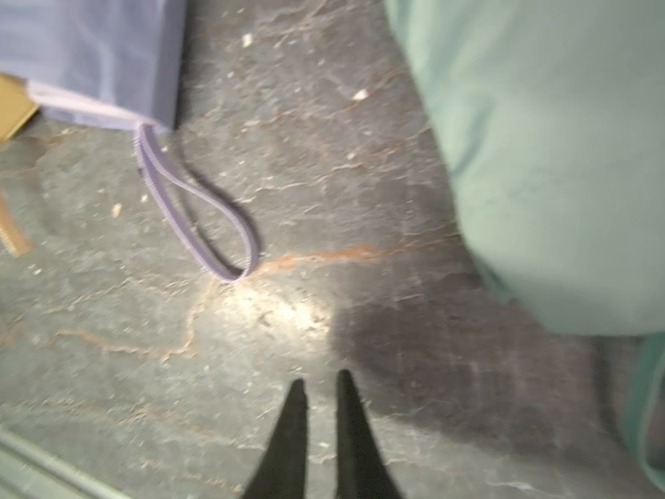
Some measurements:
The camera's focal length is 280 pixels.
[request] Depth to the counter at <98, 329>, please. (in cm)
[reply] 15.1 centimeters
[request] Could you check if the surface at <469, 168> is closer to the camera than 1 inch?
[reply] no
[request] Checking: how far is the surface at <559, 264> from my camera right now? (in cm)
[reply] 7.1 centimeters
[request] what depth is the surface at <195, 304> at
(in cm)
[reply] 13.4 centimeters
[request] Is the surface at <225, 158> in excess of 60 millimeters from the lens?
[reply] yes
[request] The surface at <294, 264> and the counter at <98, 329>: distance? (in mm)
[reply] 125 millimeters
